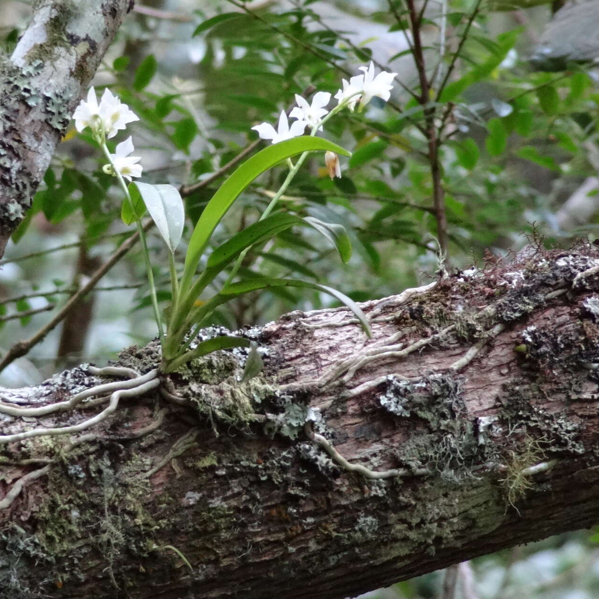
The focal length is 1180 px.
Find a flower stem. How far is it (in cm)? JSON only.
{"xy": [143, 243], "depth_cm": 82.1}
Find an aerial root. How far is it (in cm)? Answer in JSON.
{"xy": [56, 430], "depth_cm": 76.0}
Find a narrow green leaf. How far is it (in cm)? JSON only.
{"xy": [240, 187], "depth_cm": 78.3}
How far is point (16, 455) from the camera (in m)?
0.757
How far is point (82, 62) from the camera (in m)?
0.885
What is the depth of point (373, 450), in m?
0.781
